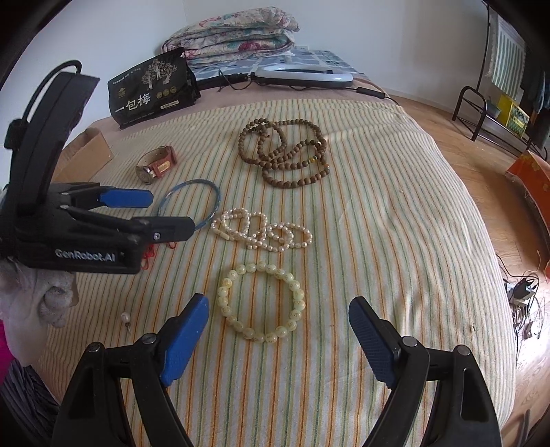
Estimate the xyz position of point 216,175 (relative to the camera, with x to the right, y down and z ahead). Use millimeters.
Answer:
(-66, -69, 218)

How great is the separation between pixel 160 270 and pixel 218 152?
158mm

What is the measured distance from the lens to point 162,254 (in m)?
0.168

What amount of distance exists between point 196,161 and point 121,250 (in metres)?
0.182

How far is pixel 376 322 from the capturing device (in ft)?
0.270

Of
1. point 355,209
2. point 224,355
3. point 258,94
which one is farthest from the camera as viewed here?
point 258,94

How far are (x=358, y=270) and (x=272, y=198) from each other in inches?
3.89

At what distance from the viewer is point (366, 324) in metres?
0.086

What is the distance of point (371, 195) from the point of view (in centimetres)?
18.8

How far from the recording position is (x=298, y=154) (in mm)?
225

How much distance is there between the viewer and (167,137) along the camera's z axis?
290 mm

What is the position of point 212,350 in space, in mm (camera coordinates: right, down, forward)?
(-43, 75, 124)

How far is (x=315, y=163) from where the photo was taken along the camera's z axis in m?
0.215

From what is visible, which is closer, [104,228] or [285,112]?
[104,228]

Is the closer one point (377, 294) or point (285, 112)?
point (377, 294)

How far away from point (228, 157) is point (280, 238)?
0.130m

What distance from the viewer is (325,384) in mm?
108
